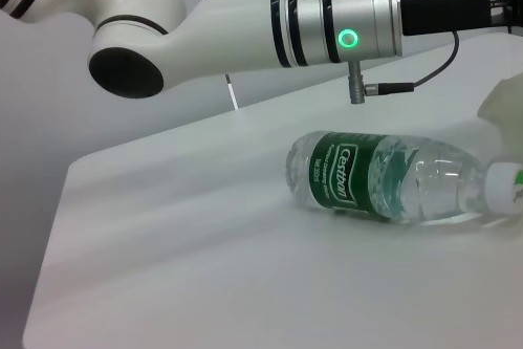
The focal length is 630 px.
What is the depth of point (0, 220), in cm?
82.2
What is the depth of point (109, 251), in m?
0.526
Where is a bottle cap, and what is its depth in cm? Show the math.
Position in the image: (505, 184)
Opposite edges: (506, 162), (506, 214)
Span in the image = 214 - 162 = 52 px
Physical span ≈ 3.2 cm
Distance from the camera = focal length · physical span / span in the image = 630 · 3.2 / 52 = 38.8 cm
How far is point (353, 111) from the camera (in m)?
0.718
